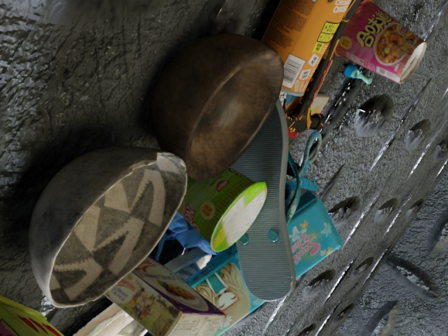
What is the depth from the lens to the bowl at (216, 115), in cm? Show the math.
Edge pixels: (272, 49), (188, 176)
Real size across the line of sight ≈ 16.2 cm
Size in pixels = √((272 − 188)² + (176 − 49)²) = 152 px
Focal length ≈ 710 px
Distance from the camera = focal length × real size / size in pixels = 710 × 16.2 / 152 = 75.7 cm
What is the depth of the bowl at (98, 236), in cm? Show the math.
Edge pixels: (42, 293), (179, 157)
Real size across the line of sight ≈ 18.6 cm
Size in pixels = √((179 − 42)² + (293 − 157)²) = 193 px
Distance from the camera = focal length × real size / size in pixels = 710 × 18.6 / 193 = 68.4 cm
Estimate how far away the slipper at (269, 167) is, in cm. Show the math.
Edge pixels: (275, 102), (286, 295)
Real size across the line of sight ≈ 24.3 cm
Size in pixels = √((286 − 275)² + (295 − 102)²) = 193 px
Distance from the camera = focal length × real size / size in pixels = 710 × 24.3 / 193 = 89.4 cm
